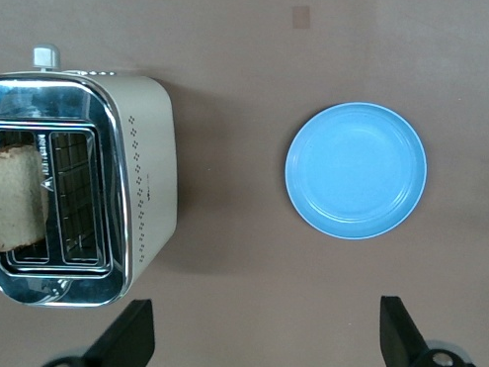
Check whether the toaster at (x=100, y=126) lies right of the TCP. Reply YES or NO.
NO
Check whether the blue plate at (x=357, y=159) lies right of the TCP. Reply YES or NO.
YES
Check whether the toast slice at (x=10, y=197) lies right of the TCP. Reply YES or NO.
NO
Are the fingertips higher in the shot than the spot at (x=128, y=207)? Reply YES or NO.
NO
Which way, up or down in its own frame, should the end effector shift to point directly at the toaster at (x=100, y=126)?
up
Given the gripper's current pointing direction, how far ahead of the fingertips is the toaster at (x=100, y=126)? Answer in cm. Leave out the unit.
21.1
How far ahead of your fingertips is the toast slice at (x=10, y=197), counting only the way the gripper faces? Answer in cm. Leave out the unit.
20.4
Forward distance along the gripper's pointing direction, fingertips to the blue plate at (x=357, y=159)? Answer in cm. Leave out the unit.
39.3
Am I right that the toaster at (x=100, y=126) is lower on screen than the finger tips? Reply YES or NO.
NO
